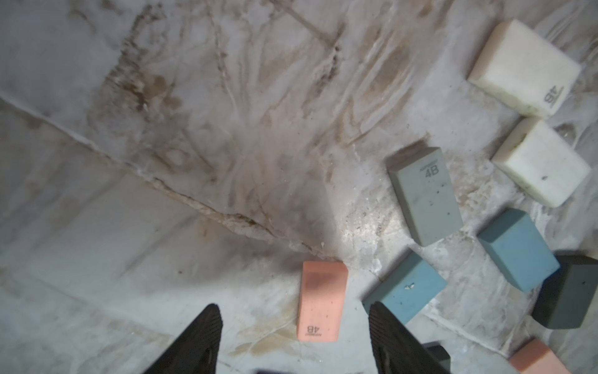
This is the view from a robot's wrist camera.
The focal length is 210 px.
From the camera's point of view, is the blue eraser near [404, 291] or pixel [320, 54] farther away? Probably the blue eraser near [404, 291].
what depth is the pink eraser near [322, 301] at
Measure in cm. Roughly 11.8 centimetres from the viewpoint.
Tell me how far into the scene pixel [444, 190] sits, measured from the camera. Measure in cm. Around 10.7 centimetres.
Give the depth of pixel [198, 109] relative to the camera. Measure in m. 0.100 metres from the camera.
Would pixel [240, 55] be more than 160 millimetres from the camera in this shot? no
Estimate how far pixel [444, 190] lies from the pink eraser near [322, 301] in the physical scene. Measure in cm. About 8.5 centimetres apart.
